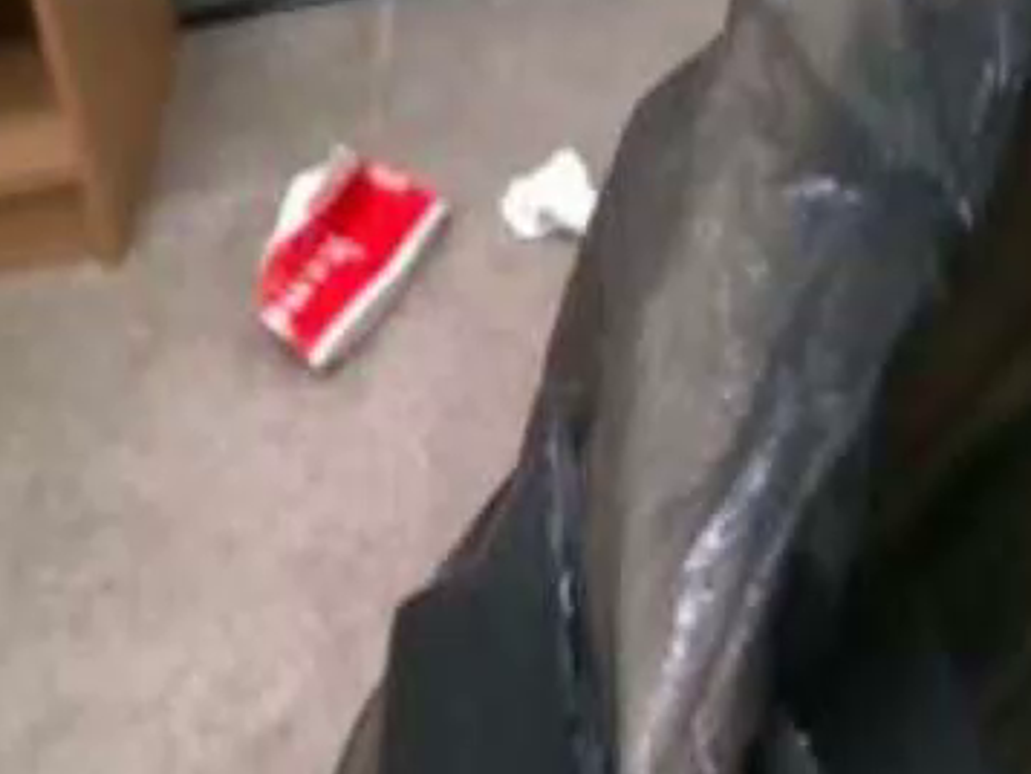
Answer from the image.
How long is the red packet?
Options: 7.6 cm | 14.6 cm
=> 14.6 cm
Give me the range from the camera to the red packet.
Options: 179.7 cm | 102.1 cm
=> 102.1 cm
